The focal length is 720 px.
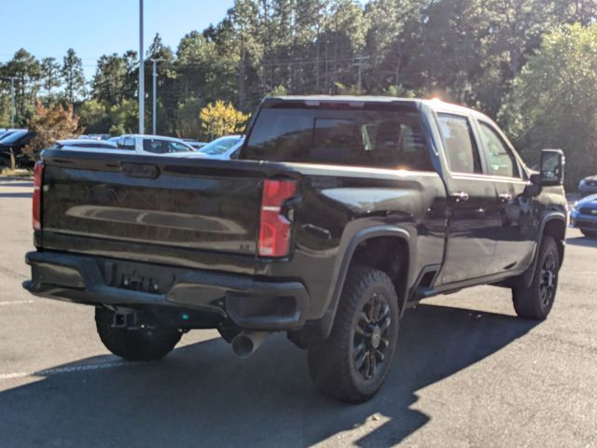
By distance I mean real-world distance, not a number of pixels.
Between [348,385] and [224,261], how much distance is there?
120 centimetres

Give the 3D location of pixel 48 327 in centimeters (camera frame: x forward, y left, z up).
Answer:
(640, 221, -91)

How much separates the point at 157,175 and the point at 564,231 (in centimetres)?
501

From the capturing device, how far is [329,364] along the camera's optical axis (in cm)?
441

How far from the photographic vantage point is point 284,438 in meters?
4.09

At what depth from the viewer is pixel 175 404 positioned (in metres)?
4.61

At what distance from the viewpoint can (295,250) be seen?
388 centimetres

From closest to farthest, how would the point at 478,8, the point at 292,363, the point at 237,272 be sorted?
the point at 237,272
the point at 292,363
the point at 478,8

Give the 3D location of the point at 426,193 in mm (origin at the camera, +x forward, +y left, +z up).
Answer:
(5043, -894, 211)

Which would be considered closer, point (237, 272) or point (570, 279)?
point (237, 272)

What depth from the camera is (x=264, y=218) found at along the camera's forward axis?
382 cm

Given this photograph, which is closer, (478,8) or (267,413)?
(267,413)

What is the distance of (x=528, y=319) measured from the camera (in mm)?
7289

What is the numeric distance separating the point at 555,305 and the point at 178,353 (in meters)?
4.46

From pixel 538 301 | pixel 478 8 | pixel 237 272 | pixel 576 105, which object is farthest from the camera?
pixel 478 8

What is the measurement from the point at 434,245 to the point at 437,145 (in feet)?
2.74

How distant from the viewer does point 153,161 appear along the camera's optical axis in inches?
163

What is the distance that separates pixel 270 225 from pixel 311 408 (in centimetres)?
143

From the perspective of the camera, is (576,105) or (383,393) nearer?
(383,393)

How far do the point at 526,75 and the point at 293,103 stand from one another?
34.2 metres

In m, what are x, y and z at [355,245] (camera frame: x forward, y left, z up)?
(4.27, -0.34, -0.12)

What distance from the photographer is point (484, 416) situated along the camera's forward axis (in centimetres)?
450

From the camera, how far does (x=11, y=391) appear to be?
4730 mm
